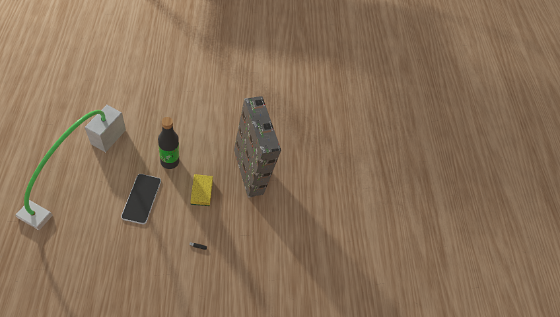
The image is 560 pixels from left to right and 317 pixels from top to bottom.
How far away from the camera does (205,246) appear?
4.003 ft

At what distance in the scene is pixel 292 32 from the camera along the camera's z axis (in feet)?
5.743

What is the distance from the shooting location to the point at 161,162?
131.2 cm

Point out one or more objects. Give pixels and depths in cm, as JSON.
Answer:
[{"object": "phone", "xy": [141, 199], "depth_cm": 125.5}, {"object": "box", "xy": [255, 146], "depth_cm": 113.5}, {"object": "bottle", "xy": [168, 144], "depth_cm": 120.7}, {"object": "sponge", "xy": [201, 190], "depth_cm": 128.4}]

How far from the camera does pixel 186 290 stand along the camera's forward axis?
1160 mm

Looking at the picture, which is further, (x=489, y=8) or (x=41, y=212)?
(x=489, y=8)

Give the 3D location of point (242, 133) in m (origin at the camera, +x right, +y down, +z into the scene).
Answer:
(-0.114, -0.075, 1.253)

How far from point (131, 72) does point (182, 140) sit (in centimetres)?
34.0

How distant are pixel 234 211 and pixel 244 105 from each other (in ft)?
1.136

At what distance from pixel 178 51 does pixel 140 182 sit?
571 millimetres

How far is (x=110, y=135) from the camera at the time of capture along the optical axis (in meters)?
1.287

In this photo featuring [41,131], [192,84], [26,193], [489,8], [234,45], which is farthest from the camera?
[489,8]

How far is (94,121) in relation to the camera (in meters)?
1.247

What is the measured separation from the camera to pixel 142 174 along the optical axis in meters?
1.304

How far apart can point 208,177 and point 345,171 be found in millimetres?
486

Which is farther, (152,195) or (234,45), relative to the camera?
(234,45)

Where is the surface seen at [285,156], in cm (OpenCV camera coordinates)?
(2.0, -0.6, 144.0)

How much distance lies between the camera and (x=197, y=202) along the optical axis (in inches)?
50.00
